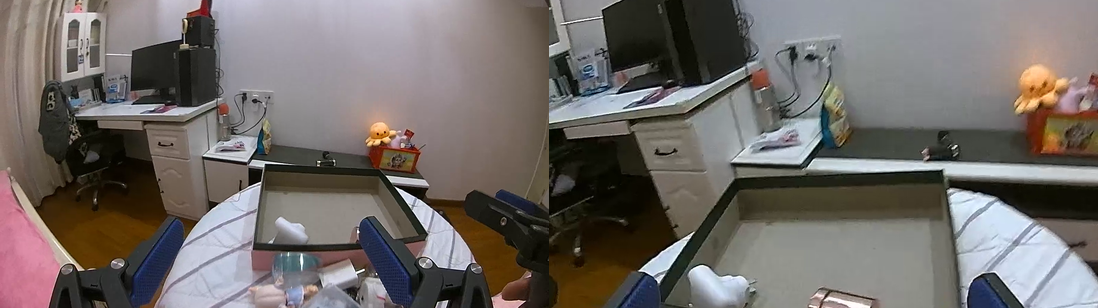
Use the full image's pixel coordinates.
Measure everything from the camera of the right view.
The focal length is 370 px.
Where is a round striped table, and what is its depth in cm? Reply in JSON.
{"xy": [1046, 277], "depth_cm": 30.9}
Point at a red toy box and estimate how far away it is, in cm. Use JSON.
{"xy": [1073, 130], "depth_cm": 99.9}
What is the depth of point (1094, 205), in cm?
94.8
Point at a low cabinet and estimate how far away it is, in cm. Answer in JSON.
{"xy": [986, 163], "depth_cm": 110.3}
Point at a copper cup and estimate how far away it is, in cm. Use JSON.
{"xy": [842, 305], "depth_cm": 28.7}
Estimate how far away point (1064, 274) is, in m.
0.303
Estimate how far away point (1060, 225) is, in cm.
99.2
